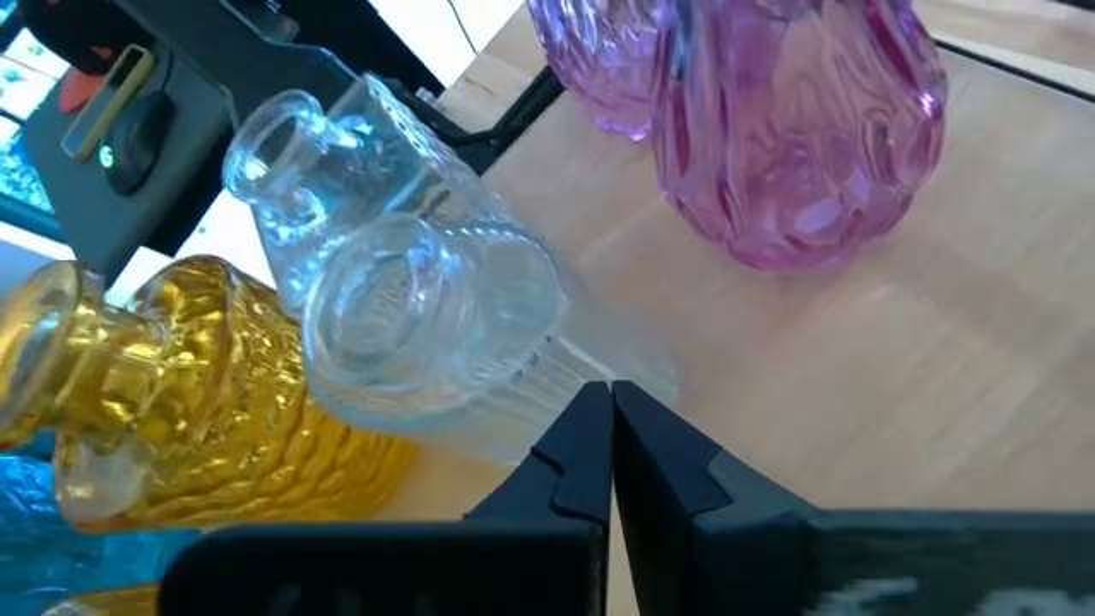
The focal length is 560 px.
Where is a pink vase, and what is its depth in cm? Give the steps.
Location: (799, 113)
Edge pixels: (654, 135), (941, 135)
Apparent span = 941 − 654 = 287 px
Physical span ≈ 5.5 cm
Depth = focal length × physical span ÷ apparent span = 560 × 5.5 ÷ 287 = 10.7 cm
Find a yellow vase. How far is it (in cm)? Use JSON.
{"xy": [199, 442], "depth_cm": 13.0}
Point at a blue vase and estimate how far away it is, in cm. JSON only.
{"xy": [59, 562], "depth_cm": 17.5}
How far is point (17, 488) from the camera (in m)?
0.175
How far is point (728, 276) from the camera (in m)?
0.159
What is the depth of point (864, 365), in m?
0.134
